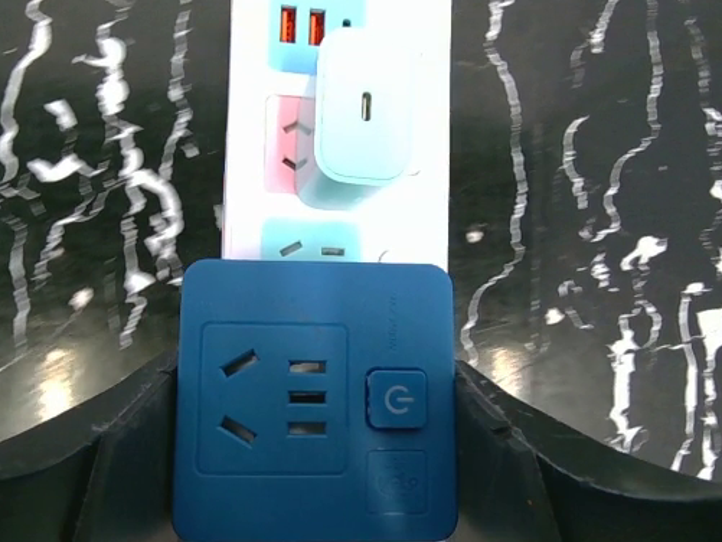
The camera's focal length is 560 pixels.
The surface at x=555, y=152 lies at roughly 0.248 m from the camera.
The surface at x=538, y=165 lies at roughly 0.246 m from the camera.
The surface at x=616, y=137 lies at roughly 0.256 m from the camera.
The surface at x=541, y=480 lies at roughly 0.080 m from the camera.
